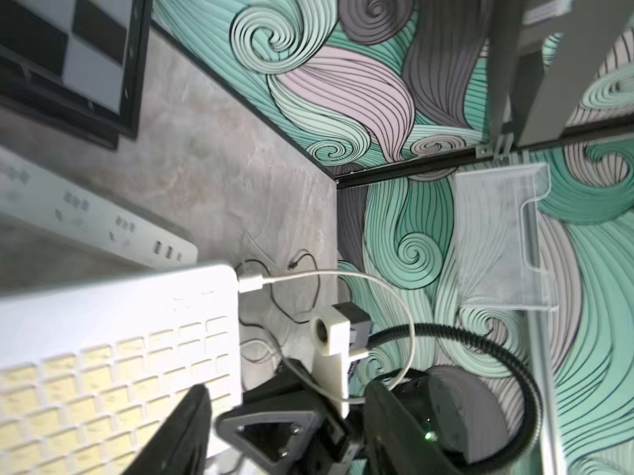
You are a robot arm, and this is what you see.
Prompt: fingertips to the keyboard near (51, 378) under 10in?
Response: yes

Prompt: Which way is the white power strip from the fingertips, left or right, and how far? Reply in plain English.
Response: It's 6in to the left.

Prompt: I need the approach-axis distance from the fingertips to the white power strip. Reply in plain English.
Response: About 6in, forward only.

